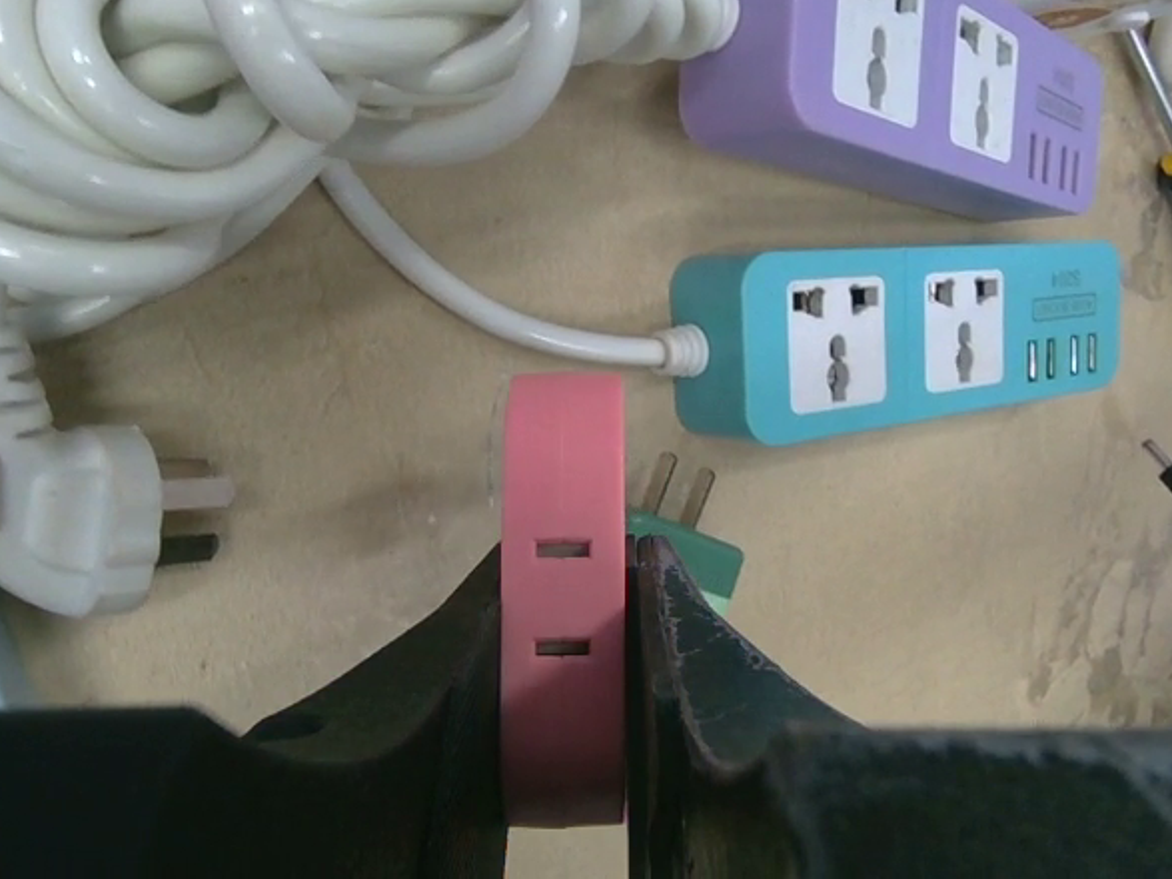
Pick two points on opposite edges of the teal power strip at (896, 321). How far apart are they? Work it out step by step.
True size: about 4.7 cm
Edge pixels: (893, 248), (901, 421)
Size in the image = sqrt((901 - 893)^2 + (421 - 248)^2) = 173 px
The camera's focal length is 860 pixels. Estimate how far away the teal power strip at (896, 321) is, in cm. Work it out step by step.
Depth = focal length * true size / size in the image = 860 * 4.7 / 173 = 23.4 cm
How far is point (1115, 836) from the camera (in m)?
0.033
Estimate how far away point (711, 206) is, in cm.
23.6
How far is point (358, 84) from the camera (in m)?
0.117
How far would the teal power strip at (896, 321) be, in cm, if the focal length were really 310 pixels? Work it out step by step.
Depth = focal length * true size / size in the image = 310 * 4.7 / 173 = 8.4 cm
